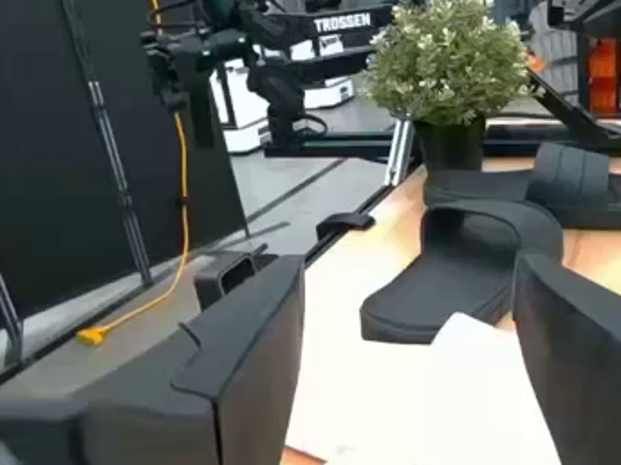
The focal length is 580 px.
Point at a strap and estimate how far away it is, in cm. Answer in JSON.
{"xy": [571, 172], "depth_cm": 54.1}
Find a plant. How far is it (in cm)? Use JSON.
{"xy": [446, 74], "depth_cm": 59.6}
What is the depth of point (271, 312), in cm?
7.9
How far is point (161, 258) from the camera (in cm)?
268.1
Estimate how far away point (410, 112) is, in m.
0.628
